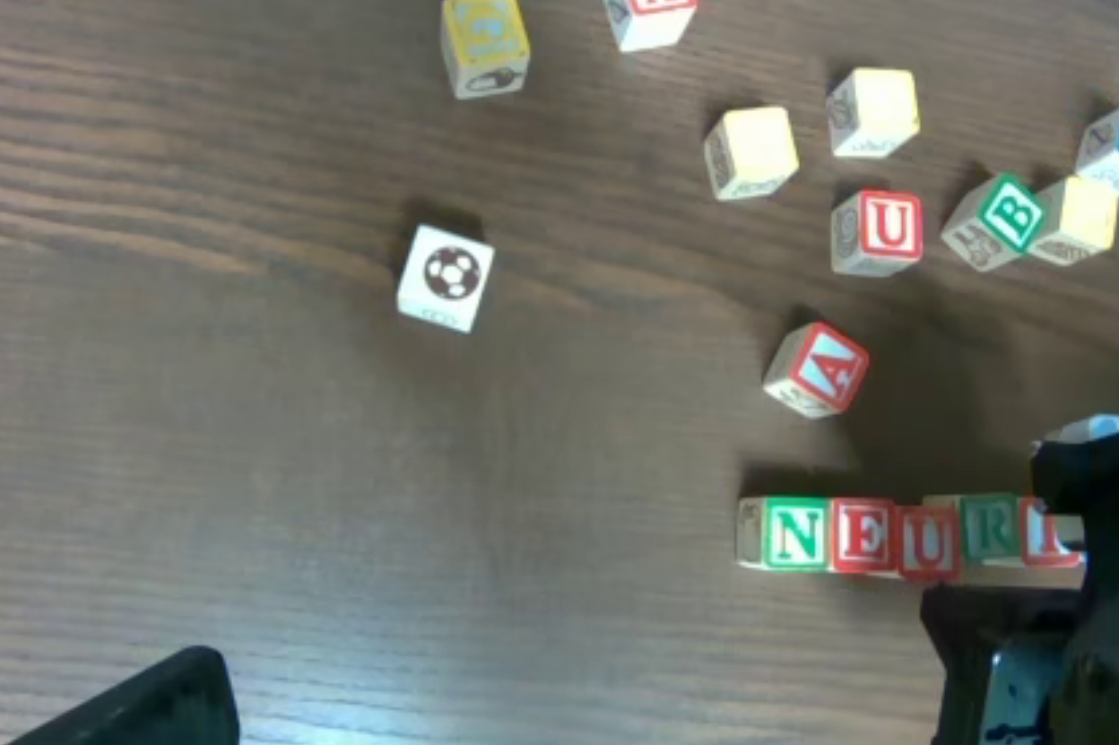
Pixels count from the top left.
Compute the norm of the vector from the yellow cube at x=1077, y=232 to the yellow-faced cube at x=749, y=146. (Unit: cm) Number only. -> 16.8
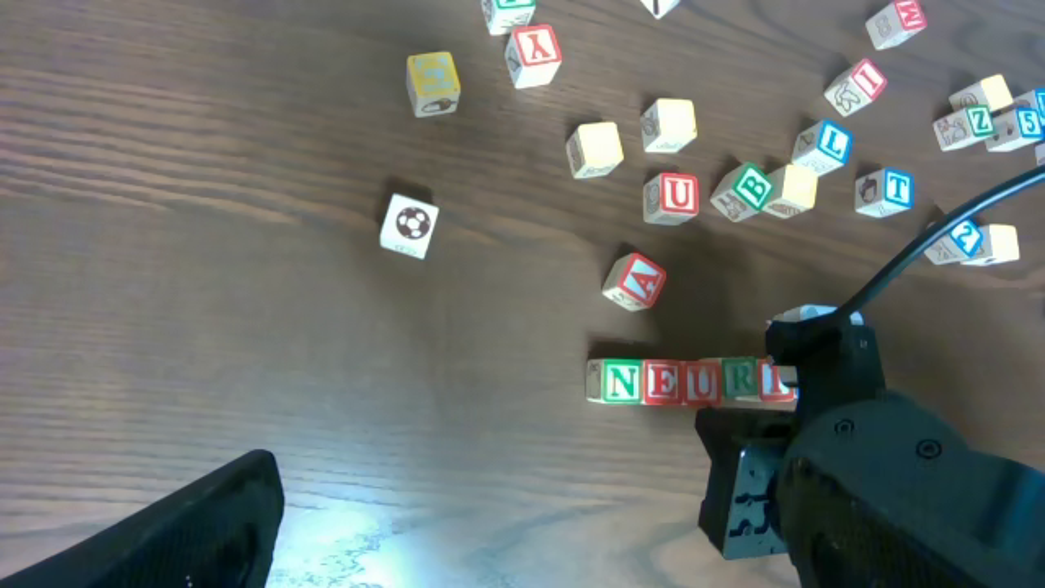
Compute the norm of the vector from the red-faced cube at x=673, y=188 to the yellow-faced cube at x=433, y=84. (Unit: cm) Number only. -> 18.5
